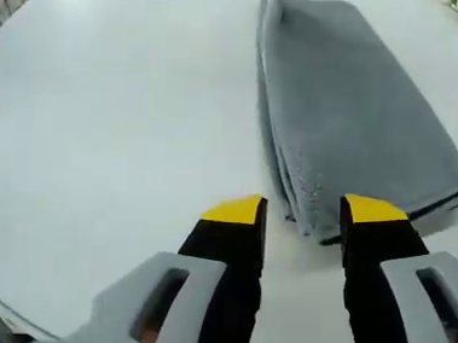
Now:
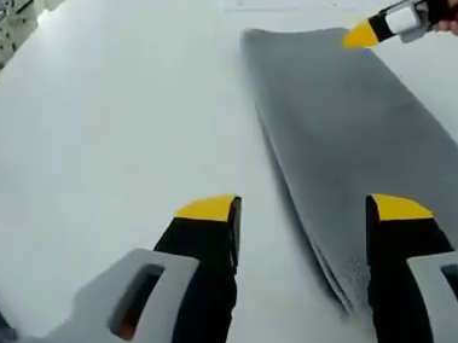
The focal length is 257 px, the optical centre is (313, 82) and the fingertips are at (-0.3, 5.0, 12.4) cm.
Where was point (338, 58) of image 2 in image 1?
[346, 38]
